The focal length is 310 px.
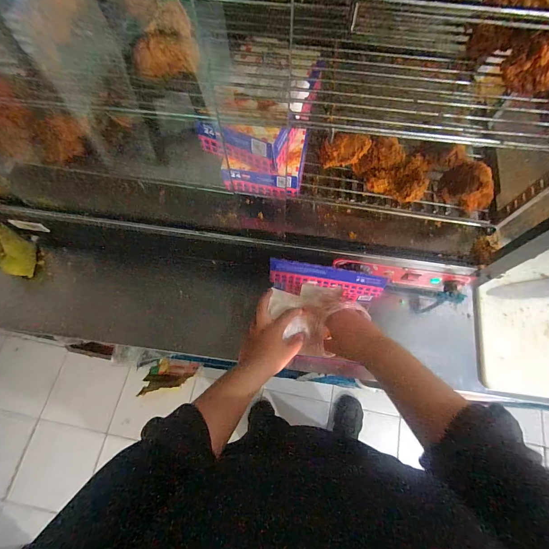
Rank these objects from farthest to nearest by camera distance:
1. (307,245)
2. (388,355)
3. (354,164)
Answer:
(307,245) > (354,164) > (388,355)

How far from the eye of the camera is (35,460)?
130.9cm

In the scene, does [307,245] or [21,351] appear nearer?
[307,245]

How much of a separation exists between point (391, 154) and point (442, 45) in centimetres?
14.4

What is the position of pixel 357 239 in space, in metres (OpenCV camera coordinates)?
(0.137, -0.056, 0.499)

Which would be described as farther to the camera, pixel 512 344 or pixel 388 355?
pixel 512 344

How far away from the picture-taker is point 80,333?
2.208 feet

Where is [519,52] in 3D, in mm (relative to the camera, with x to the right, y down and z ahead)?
(288, -260, 361)

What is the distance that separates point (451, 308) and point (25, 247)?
2.766 ft

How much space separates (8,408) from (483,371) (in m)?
1.67

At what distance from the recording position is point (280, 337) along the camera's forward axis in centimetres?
50.5

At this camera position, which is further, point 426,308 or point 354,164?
point 426,308

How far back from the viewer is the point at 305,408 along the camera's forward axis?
1282 mm

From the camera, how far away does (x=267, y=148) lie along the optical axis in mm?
398

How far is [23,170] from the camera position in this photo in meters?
0.55

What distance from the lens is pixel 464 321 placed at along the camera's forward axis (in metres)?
0.58

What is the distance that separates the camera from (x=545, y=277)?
588 millimetres

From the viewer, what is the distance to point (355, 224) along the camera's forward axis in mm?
509

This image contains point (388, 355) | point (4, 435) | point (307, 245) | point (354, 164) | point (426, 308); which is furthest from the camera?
point (4, 435)

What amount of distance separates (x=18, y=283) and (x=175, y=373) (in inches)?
23.54

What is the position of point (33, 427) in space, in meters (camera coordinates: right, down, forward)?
(-1.010, 0.645, 1.302)

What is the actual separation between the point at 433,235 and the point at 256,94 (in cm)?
34.1

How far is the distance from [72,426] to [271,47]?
1668mm
